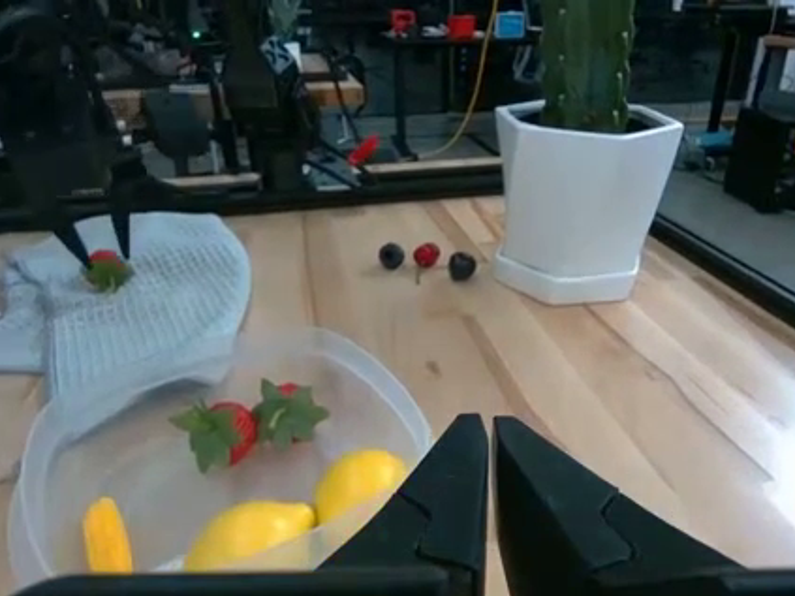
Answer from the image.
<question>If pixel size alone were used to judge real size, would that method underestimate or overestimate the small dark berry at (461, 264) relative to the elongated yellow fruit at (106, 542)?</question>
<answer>underestimate</answer>
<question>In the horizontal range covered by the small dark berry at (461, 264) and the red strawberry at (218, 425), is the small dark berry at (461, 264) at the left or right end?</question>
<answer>right</answer>
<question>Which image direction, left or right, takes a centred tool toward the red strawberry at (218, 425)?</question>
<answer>left</answer>
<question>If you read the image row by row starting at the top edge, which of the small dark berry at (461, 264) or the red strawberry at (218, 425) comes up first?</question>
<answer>the small dark berry</answer>
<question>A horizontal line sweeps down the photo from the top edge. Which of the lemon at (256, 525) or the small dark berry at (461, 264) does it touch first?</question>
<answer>the small dark berry</answer>
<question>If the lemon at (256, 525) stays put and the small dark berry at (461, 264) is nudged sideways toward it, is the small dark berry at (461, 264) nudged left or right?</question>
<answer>left</answer>
